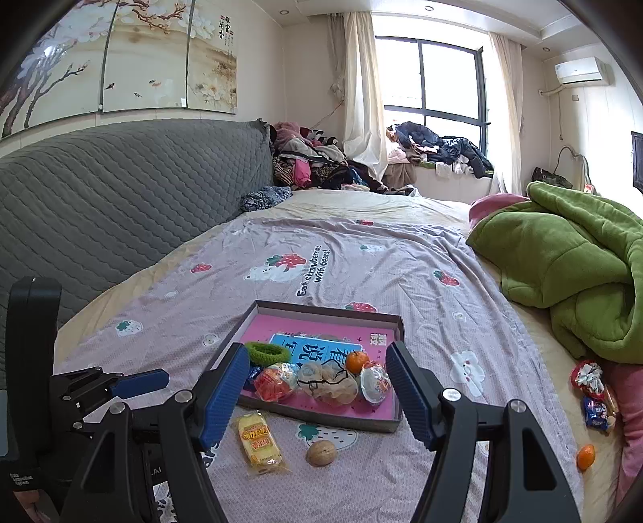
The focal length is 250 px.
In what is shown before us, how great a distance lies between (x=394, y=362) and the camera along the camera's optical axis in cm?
10.7

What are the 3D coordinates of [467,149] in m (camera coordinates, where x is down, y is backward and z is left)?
(-1.538, -2.184, -1.730)

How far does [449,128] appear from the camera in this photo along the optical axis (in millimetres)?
2531

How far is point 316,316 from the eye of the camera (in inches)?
19.29

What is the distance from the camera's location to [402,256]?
702mm

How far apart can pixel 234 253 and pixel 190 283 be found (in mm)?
196

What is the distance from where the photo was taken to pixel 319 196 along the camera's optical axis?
1.524m

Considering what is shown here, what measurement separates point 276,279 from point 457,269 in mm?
510

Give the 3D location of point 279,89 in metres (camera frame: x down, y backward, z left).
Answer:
(-2.102, -2.087, 0.440)

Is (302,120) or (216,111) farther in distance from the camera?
(302,120)

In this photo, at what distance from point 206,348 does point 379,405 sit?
1.047 feet

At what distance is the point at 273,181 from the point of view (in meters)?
1.767

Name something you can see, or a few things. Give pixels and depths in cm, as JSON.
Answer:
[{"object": "walnut", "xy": [321, 452], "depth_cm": 23.8}]

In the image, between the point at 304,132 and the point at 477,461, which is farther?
the point at 304,132

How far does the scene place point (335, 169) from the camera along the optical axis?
6.197 feet

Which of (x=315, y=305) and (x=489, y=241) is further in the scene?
(x=489, y=241)

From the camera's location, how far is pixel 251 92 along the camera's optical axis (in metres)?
1.642

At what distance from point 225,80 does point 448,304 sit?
6.477ft
